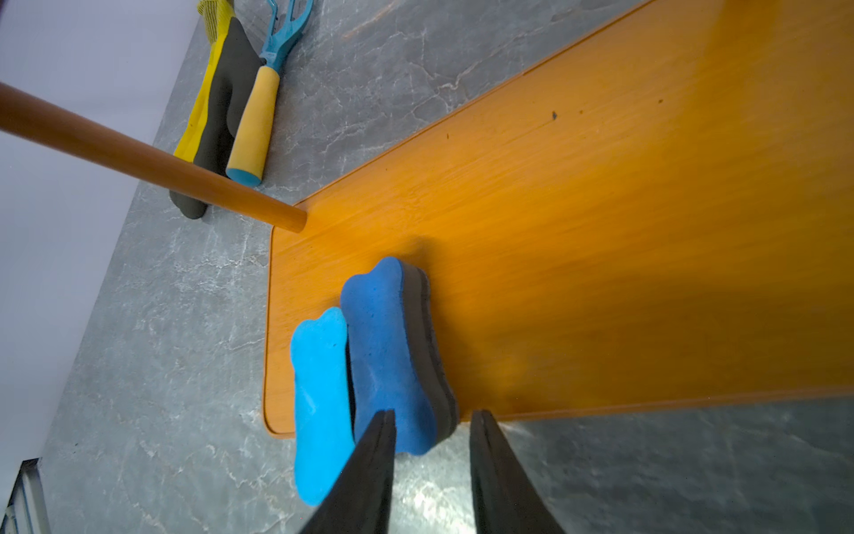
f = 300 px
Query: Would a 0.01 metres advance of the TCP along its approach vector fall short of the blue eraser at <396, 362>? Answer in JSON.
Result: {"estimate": true}
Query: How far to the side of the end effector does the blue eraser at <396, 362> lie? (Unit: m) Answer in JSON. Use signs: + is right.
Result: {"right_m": -0.013}
